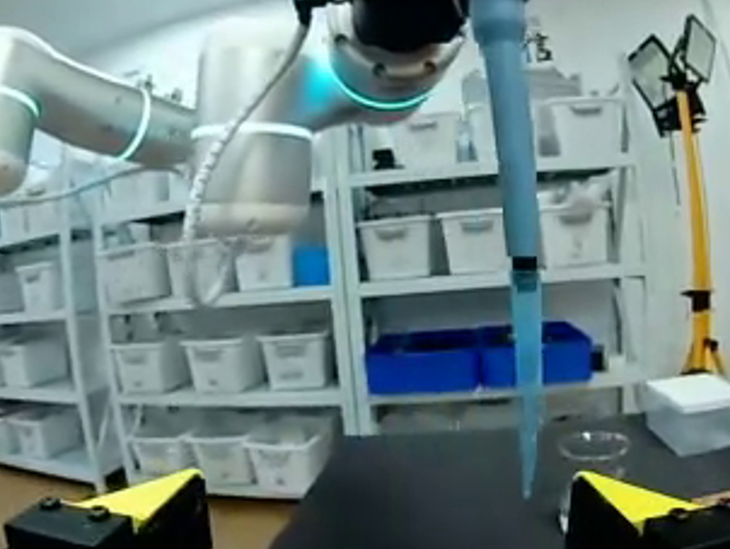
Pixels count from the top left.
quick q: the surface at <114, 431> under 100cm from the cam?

nope

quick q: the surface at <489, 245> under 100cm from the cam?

nope

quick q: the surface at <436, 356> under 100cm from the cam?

nope

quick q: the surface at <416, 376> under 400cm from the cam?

yep

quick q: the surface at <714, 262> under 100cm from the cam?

nope

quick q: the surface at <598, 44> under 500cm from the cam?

yep

